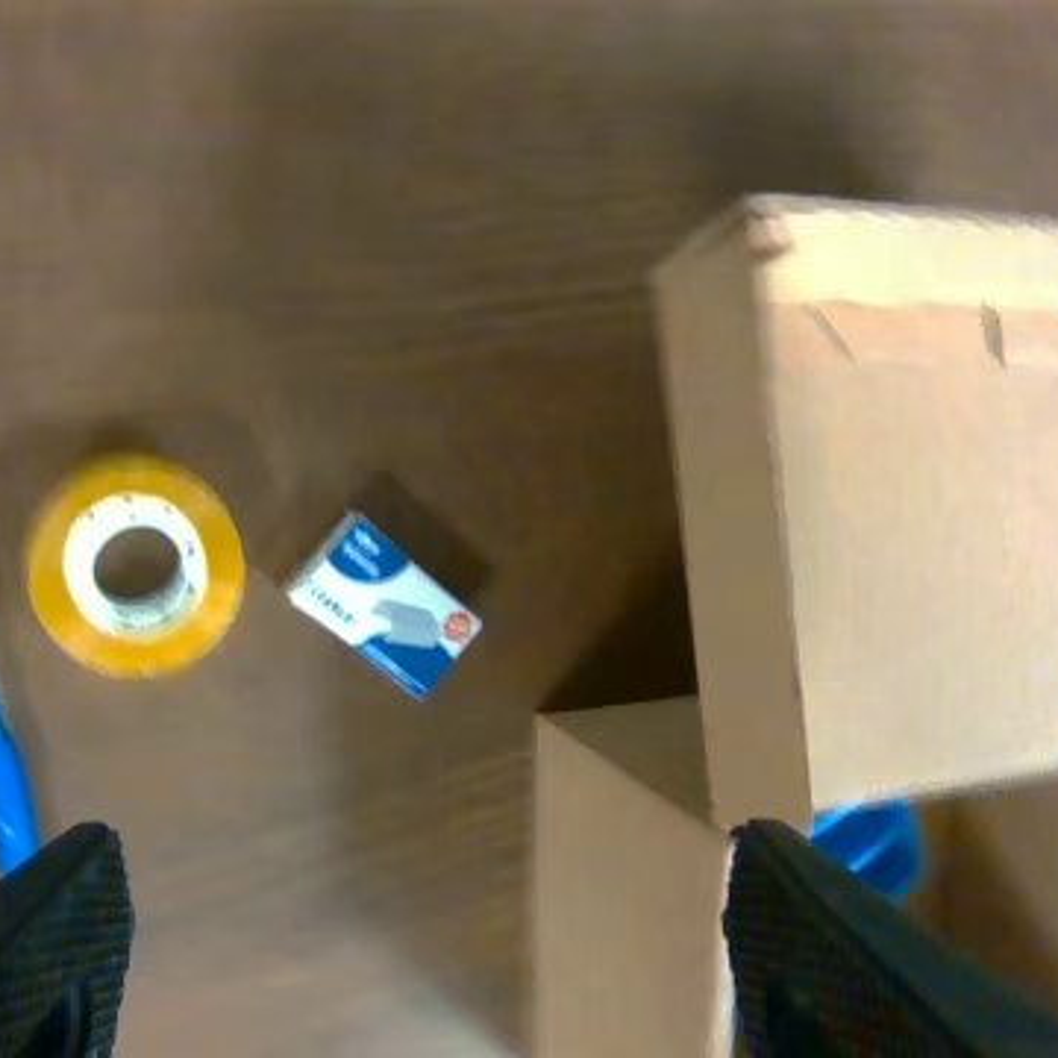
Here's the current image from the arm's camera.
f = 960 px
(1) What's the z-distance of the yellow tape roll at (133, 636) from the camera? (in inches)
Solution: 9.9
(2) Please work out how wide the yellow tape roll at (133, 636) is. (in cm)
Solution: 5.6
